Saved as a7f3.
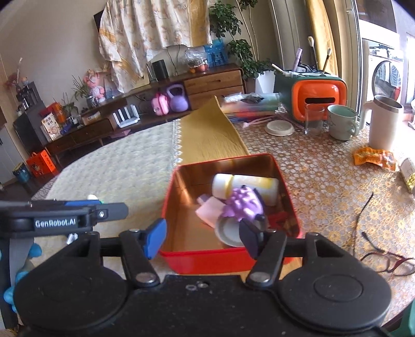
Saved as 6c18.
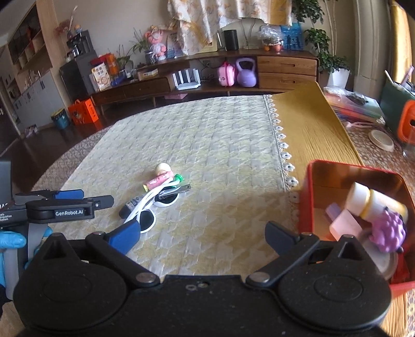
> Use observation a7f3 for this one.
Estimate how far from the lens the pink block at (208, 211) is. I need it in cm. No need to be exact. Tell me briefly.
The pink block at (208, 211) sits 30 cm from the camera.
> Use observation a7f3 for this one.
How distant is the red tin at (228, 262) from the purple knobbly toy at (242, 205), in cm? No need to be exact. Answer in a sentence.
The segment joining the purple knobbly toy at (242, 205) and the red tin at (228, 262) has a length of 7 cm.
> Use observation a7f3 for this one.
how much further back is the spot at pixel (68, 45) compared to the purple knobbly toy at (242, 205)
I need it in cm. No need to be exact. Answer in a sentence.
The offset in depth of the spot at pixel (68, 45) relative to the purple knobbly toy at (242, 205) is 118 cm.
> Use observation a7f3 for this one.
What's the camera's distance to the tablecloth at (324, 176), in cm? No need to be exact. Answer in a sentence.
Seen from the camera, the tablecloth at (324, 176) lies at a depth of 34 cm.
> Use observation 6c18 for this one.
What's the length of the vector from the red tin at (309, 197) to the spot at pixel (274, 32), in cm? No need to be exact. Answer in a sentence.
The straight-line distance between the red tin at (309, 197) and the spot at pixel (274, 32) is 163 cm.
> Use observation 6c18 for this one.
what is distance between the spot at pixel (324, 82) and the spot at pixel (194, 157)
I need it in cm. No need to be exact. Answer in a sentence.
The distance separating the spot at pixel (324, 82) and the spot at pixel (194, 157) is roughly 151 cm.
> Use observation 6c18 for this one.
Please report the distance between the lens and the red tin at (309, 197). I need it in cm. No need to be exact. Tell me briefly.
The red tin at (309, 197) sits 21 cm from the camera.
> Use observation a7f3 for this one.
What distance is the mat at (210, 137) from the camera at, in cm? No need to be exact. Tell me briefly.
The depth of the mat at (210, 137) is 55 cm.
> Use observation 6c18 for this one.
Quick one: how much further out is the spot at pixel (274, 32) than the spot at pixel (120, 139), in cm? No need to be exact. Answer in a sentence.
From the camera, the spot at pixel (274, 32) is more distant than the spot at pixel (120, 139) by 66 cm.
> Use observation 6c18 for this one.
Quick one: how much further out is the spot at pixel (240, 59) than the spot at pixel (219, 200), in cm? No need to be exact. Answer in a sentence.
Measured from the camera, the spot at pixel (240, 59) sits behind the spot at pixel (219, 200) by 111 cm.
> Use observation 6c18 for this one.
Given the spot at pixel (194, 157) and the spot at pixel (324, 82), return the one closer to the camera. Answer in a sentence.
Comparing the spot at pixel (194, 157) with the spot at pixel (324, 82), the nearer to the camera is the spot at pixel (194, 157).
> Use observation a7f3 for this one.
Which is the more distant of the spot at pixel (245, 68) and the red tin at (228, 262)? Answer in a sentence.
Of the spot at pixel (245, 68) and the red tin at (228, 262), the more distant from the viewpoint is the spot at pixel (245, 68).
